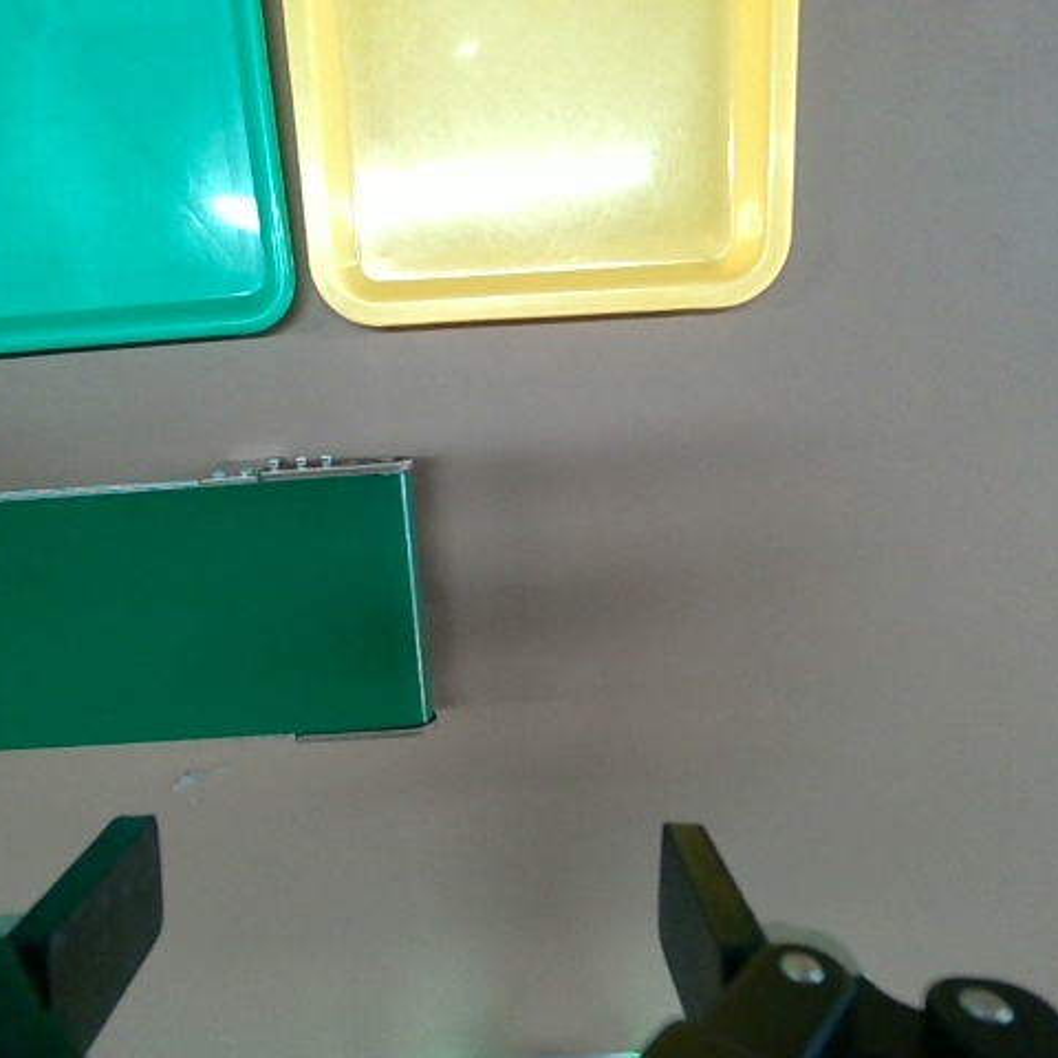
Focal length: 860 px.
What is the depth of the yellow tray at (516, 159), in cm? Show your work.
Physical size ≈ 26.3 cm
Opposite edges: (303, 163), (792, 163)
Size in pixels = 792 − 303 = 489 px
Distance from the camera = focal length × physical size ÷ size in pixels = 860 × 26.3 ÷ 489 = 46.3 cm
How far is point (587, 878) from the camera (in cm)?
60.2
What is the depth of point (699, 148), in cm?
47.7
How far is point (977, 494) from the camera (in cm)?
52.7
